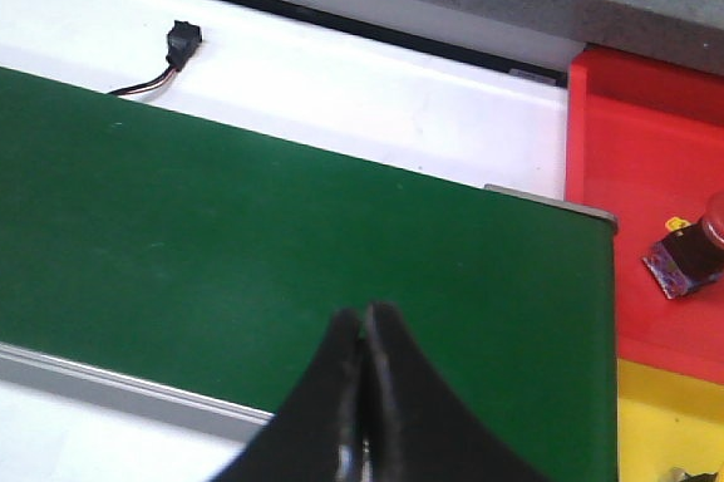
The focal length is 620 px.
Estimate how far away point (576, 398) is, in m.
0.292
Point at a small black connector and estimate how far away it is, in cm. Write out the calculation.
Location: (185, 34)
Endpoints: (167, 35), (193, 52)
Size in pixels = √((193 - 167)² + (52 - 35)²) = 31 px
True size ≈ 2.2 cm
Depth = focal length × true size / size in pixels = 620 × 2.2 / 31 = 44.0 cm
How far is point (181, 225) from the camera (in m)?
0.314
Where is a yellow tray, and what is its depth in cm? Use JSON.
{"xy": [681, 421], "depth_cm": 35.9}
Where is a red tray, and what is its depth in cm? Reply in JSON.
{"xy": [665, 137], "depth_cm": 48.7}
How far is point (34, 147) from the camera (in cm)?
32.8
